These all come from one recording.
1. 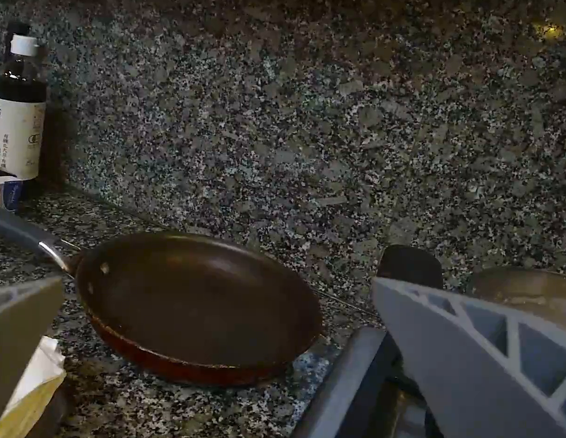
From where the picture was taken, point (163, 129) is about 541 mm away.
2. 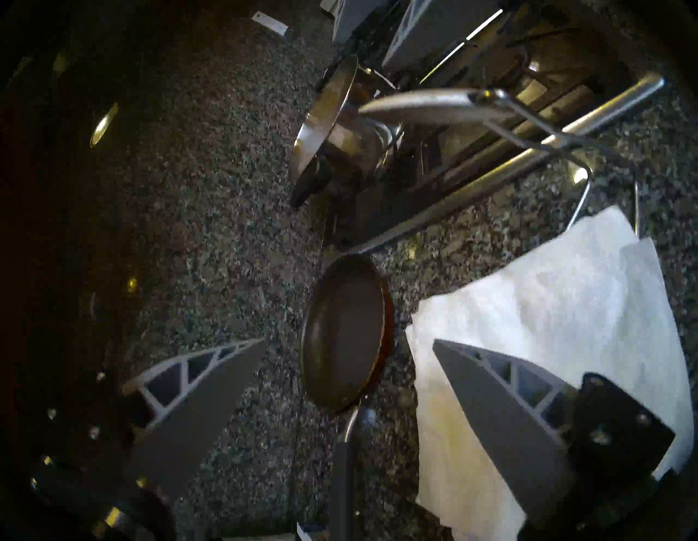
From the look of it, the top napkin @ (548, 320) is 142 mm from the camera.
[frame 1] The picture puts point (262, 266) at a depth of 465 mm.
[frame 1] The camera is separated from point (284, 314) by 420 mm.
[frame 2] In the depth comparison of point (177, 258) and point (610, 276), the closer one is point (610, 276).
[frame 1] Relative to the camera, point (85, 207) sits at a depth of 572 mm.
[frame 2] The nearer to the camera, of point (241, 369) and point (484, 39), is point (241, 369).
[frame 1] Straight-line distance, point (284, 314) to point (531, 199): 250 mm.
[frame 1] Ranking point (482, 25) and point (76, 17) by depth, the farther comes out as point (76, 17).
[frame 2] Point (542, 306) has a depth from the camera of 147 mm.
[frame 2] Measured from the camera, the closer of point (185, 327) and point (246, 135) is point (185, 327).
